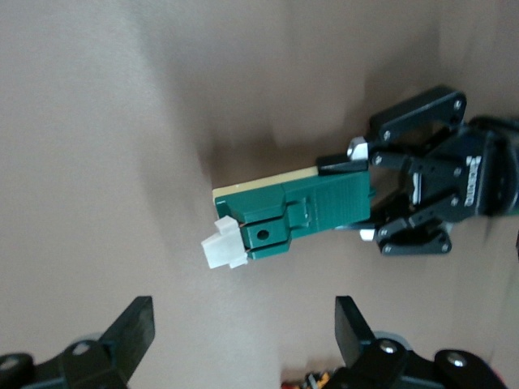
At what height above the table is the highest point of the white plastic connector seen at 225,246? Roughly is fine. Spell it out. Two inches.
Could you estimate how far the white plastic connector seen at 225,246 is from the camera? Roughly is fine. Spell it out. Eight inches.
